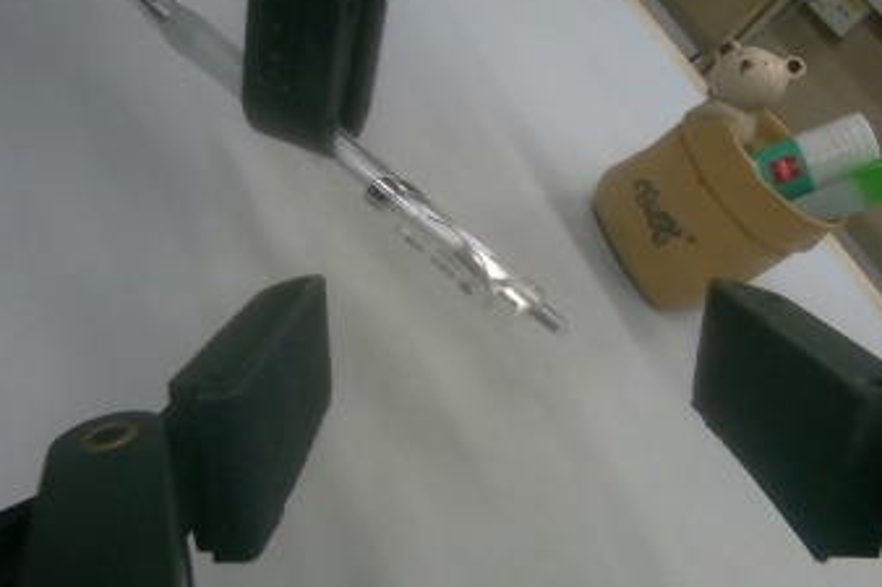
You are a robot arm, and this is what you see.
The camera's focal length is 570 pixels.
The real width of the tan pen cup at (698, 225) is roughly 6.9cm.
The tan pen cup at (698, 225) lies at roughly 23.7cm from the camera.
